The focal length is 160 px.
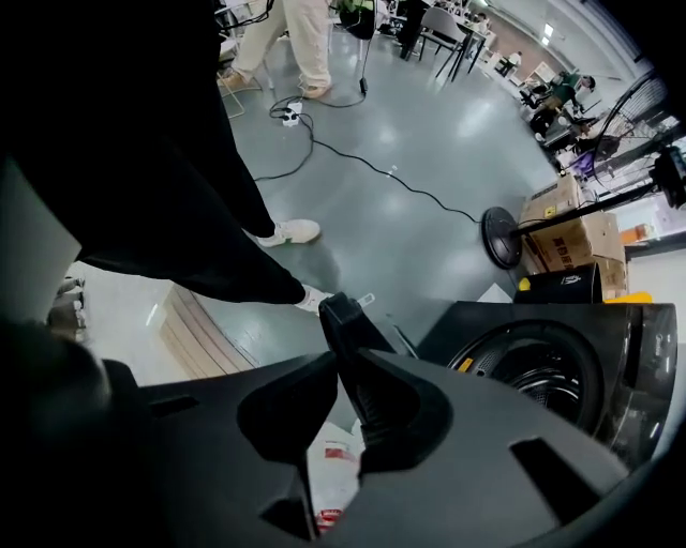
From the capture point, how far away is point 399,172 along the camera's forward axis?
2.566 feet

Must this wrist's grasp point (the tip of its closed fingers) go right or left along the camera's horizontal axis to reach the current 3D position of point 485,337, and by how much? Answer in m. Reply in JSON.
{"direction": "right", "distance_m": 0.493}

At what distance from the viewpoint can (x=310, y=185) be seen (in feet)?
2.441

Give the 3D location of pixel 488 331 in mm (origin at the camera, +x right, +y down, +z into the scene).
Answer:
(500, 201, 436)

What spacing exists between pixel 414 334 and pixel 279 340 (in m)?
0.636

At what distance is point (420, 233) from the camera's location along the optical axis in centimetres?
76.5

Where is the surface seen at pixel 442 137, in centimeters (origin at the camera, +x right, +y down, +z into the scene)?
(68.3, -95.5, 83.2)

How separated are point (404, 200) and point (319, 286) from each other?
60.9 centimetres

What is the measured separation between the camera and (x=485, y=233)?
77.1 cm

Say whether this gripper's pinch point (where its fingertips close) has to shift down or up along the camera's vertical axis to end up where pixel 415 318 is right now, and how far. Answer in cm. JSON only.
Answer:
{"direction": "down", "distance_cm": 16.5}

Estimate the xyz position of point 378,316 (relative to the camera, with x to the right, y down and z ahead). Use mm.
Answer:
(158, 197, 721)

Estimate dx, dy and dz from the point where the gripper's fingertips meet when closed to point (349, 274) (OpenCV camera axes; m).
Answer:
(0.032, -0.048, 0.621)

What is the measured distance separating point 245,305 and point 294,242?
0.365m

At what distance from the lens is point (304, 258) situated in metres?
0.719

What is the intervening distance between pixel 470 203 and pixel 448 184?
0.181 metres

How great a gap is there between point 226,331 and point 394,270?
85.8 cm

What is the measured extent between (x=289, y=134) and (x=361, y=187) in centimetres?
56.7

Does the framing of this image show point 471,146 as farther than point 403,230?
Yes

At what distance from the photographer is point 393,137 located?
0.800m

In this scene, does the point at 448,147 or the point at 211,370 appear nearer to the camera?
the point at 211,370

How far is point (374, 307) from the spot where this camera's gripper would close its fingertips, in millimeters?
642

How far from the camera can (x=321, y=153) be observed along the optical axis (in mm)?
760

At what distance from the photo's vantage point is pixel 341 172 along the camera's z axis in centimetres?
75.9

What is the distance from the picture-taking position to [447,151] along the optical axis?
82.4 cm
